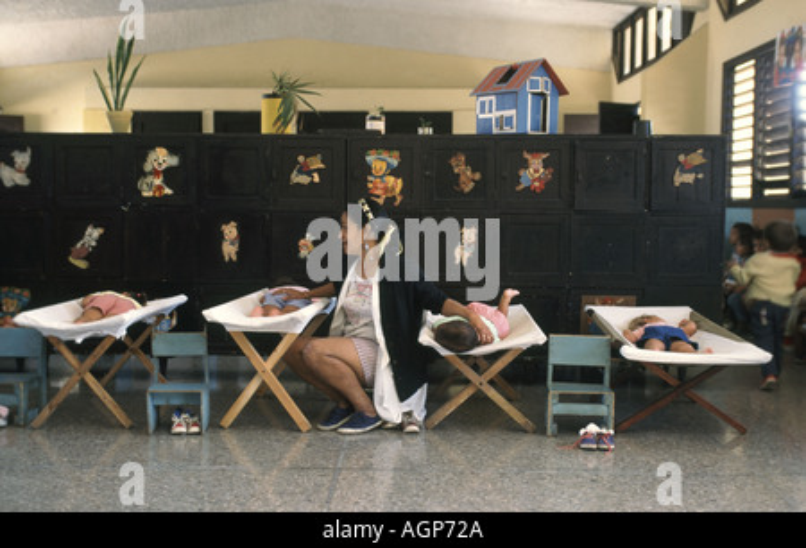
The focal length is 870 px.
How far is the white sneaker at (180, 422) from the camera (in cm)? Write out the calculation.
Opposite edges: (179, 407), (179, 434)
Physical span across the line of sight ~ 15.2 cm
Apparent span = 434 - 407 = 27 px
Depth = focal length * physical span / apparent span = 870 * 15.2 / 27 = 489.8 cm
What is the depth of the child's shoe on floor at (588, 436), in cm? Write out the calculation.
Opposite edges: (589, 423), (589, 450)
Physical span across the line of sight ~ 14.2 cm
Apparent span = 450 - 423 = 27 px
Depth = focal length * physical span / apparent span = 870 * 14.2 / 27 = 457.6 cm
